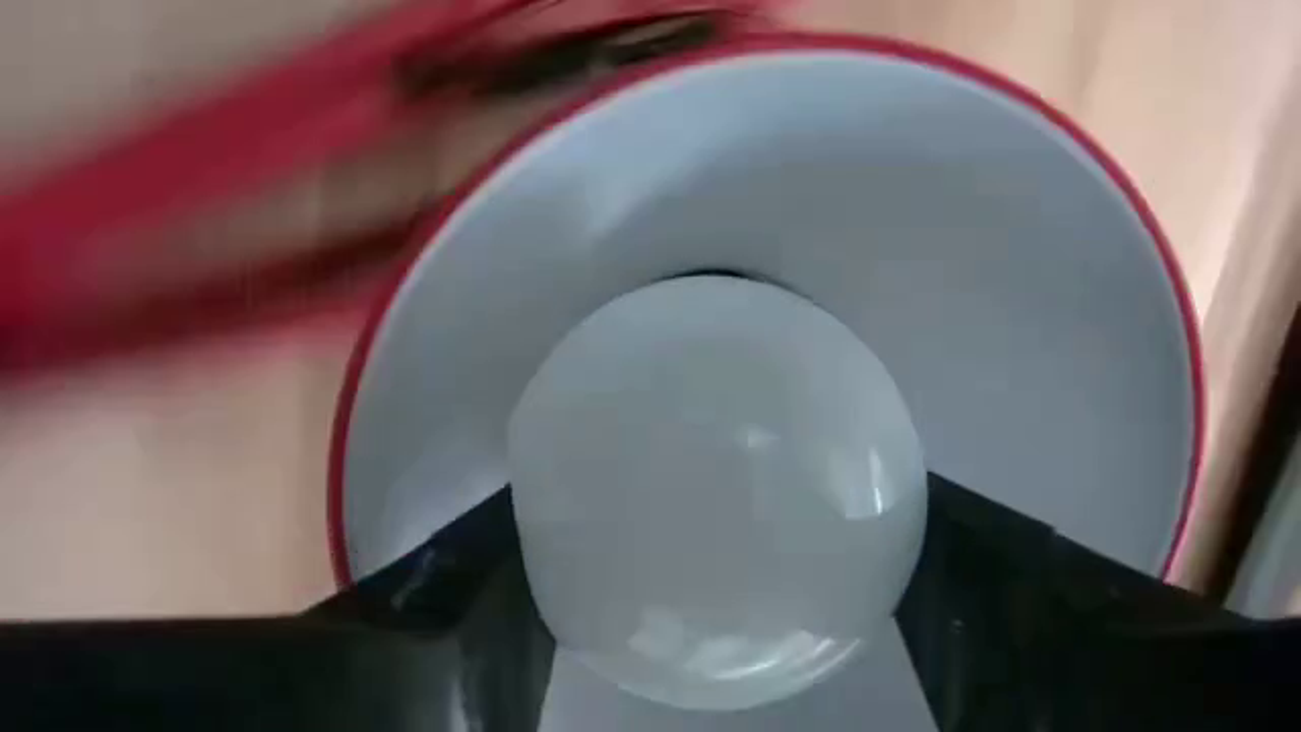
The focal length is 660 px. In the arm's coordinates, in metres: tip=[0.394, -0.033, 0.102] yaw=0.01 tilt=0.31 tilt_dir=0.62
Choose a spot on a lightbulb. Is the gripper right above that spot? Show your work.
Lightbulb: at (720, 474)
Where the gripper would land: (723, 482)
Error right in the image ≈ -0.011 m
Error up in the image ≈ 0.012 m
Image right, in the arm's axes = (cos(yaw), sin(yaw)) = (cos(0.01), sin(0.01)) = (1.000, 0.010)
Image up, in the arm's axes = (-sin(yaw), cos(yaw)) = (-0.010, 1.000)
Move = error right × image right + error up × image up = -0.011 × (1.000, 0.010) + 0.012 × (-0.010, 1.000) = (-0.011, 0.012) m
Target = tip + move = (0.394, -0.033) + (-0.011, 0.012) = (0.383, -0.021) m
Distance to move = √((-0.011)² + 0.012²) = 0.016 m
Lined up (within 0.02 m)? 0.016 < 0.02, so yes
